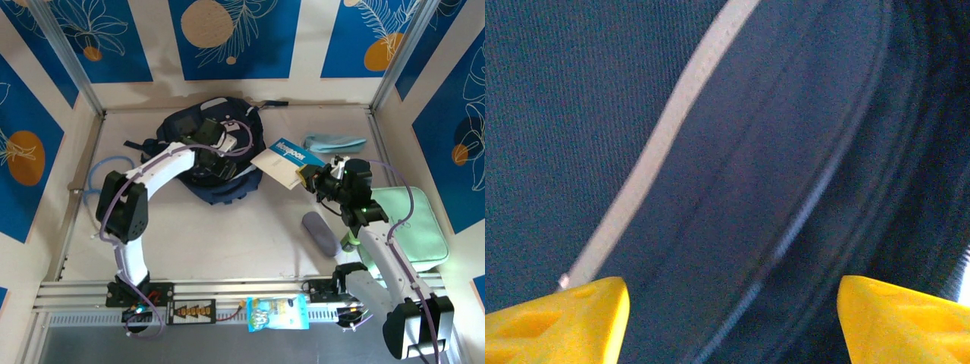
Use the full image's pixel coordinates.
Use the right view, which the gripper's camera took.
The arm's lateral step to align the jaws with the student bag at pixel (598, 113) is 6.0 cm left.
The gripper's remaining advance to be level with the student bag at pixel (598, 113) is 6.3 cm.
